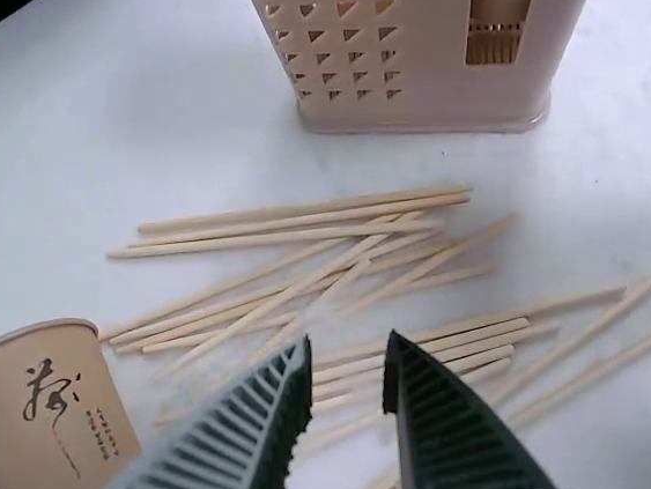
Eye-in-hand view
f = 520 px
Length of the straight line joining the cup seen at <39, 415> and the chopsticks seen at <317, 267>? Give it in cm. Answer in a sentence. The real-world distance between the cup seen at <39, 415> and the chopsticks seen at <317, 267> is approximately 14.7 centimeters.
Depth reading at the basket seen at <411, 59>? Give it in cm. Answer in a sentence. The estimated depth of the basket seen at <411, 59> from the camera is 24.9 centimeters.
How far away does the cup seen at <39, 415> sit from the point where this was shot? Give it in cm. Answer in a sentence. Relative to the camera, the cup seen at <39, 415> sits at a depth of 22.6 centimeters.
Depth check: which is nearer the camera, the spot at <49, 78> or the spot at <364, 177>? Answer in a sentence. Measured from the camera, the closer of the spot at <49, 78> and the spot at <364, 177> is the spot at <364, 177>.
